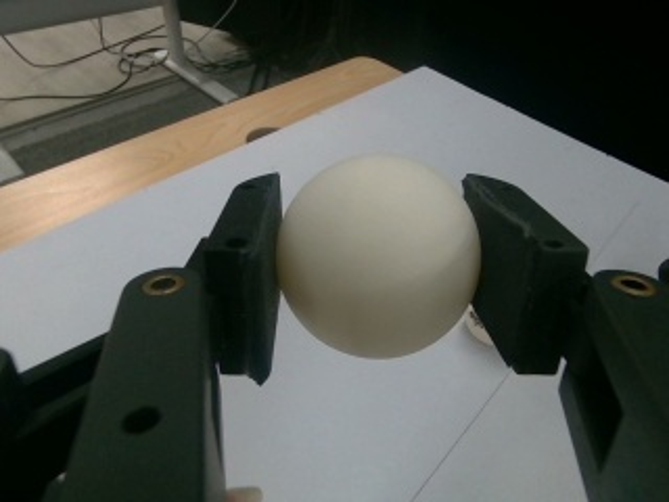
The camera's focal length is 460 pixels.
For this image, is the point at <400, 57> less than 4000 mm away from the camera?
Yes
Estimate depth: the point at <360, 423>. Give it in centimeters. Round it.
25
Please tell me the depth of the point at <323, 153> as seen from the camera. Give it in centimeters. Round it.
44
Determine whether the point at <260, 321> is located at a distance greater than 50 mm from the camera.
Yes
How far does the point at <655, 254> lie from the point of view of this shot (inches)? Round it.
15
